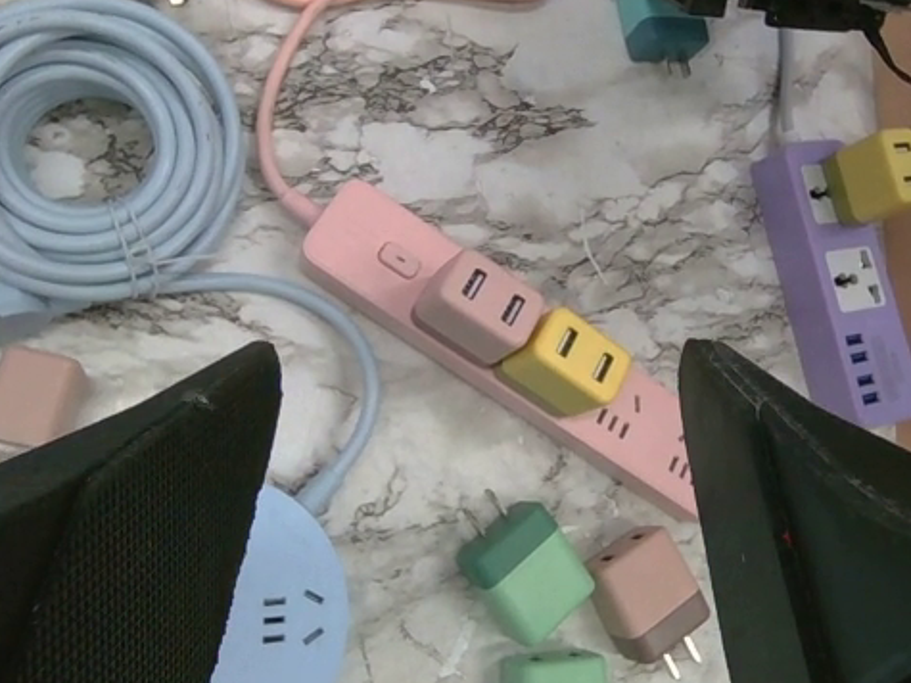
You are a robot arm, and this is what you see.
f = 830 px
From the camera's perspective, is 'to the left of the yellow adapter' a wrong description of where the pink strip is? -> No
If the yellow adapter got shoved away from the pink strip, would it move to the right from the camera's view? -> Yes
Moving your eyes downward from the top of the picture, which do you hit first: the yellow adapter or the pink strip? -> The pink strip
